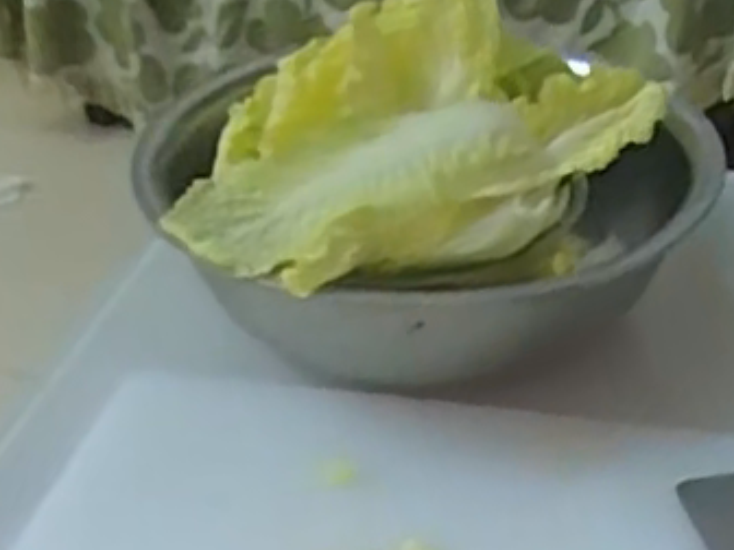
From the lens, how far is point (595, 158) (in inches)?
28.13

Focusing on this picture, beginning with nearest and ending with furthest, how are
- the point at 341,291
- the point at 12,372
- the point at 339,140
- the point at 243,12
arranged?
1. the point at 341,291
2. the point at 339,140
3. the point at 12,372
4. the point at 243,12

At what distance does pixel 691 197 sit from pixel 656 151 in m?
0.059

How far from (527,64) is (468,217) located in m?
0.127

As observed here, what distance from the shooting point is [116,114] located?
6.319ft

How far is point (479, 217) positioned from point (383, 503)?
0.509ft

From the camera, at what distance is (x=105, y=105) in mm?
1966

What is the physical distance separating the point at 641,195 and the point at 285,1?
1.126 meters

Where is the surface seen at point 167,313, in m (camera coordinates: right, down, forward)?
(-0.114, 0.022, 0.757)

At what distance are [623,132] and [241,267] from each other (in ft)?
0.777

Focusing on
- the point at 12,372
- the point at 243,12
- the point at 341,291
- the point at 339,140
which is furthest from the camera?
the point at 243,12

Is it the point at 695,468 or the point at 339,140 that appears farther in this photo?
the point at 339,140

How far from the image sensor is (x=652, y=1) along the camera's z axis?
1.534 metres

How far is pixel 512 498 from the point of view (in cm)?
64.2

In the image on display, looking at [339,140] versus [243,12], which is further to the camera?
[243,12]

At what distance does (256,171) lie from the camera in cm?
70.8

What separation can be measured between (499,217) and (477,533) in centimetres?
15.9

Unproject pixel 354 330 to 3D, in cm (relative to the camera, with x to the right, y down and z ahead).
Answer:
(-0.6, 2.7, 63.5)

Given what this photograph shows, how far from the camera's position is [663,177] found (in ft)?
2.363

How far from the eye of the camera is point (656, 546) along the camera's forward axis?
1.998ft

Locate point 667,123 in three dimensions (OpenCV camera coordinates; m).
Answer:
(0.165, -0.084, 0.713)

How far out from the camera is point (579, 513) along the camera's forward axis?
2.061ft
